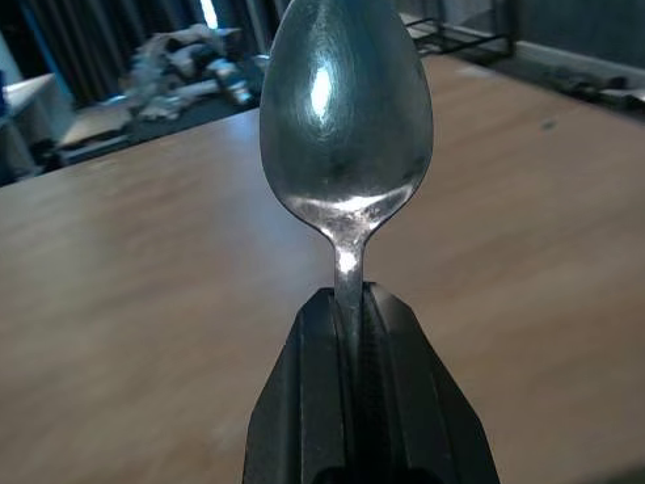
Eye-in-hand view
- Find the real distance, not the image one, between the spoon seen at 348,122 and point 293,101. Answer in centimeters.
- ~1.5cm
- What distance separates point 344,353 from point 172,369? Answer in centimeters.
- ~24.5cm
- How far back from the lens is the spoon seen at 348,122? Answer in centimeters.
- ~12.1cm
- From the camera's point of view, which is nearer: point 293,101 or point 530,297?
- point 293,101
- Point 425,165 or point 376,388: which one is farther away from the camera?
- point 425,165
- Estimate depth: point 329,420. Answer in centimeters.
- ~7.3cm
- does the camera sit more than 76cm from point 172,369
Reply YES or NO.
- NO
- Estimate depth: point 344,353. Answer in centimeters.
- ~8.8cm
